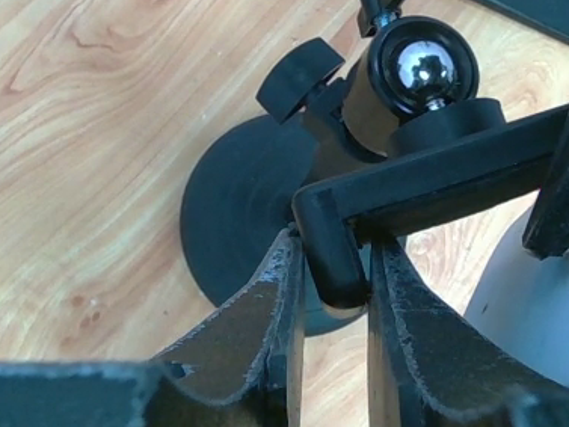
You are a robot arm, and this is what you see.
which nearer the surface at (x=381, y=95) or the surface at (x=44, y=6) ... The surface at (x=381, y=95).
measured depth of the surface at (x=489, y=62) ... 360 millimetres.
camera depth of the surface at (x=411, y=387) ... 68 millimetres.
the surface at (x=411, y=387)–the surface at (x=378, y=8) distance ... 111 millimetres.
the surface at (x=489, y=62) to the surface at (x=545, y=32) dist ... 41 millimetres.
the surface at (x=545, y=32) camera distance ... 364 millimetres.
